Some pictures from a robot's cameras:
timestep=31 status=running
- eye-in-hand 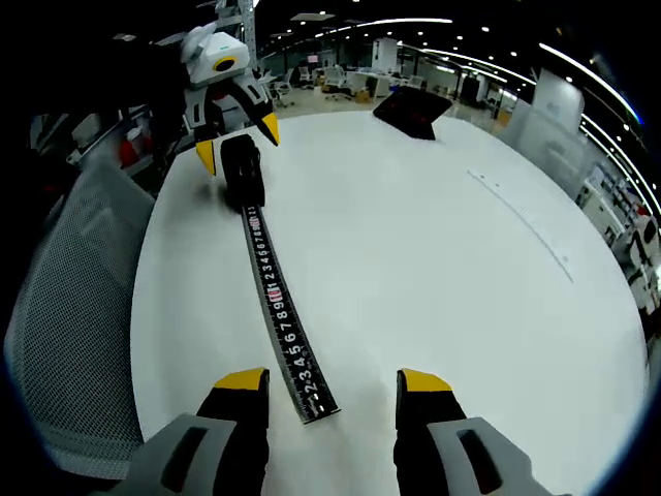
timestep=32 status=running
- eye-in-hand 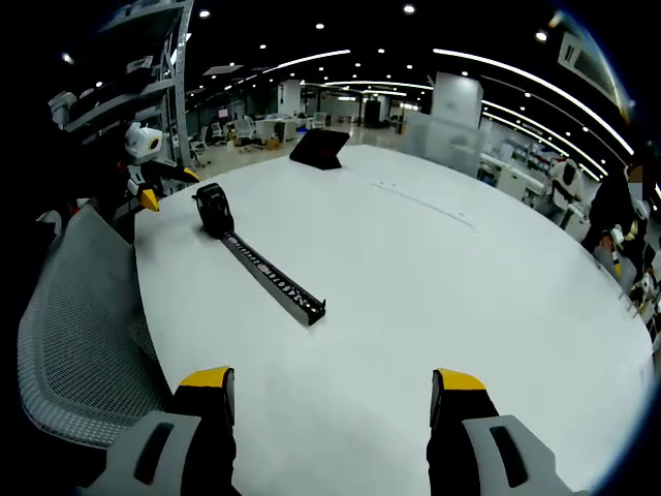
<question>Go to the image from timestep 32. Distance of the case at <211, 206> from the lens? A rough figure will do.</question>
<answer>About 328mm from the camera.</answer>
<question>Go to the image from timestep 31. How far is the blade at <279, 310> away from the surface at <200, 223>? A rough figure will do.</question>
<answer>Best guess: 171mm.</answer>
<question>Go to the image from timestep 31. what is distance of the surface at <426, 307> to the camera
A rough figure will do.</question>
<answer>176mm.</answer>
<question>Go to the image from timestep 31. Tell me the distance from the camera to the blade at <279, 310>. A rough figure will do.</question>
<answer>About 176mm from the camera.</answer>
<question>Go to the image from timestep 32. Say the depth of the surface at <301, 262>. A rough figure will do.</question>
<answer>About 287mm from the camera.</answer>
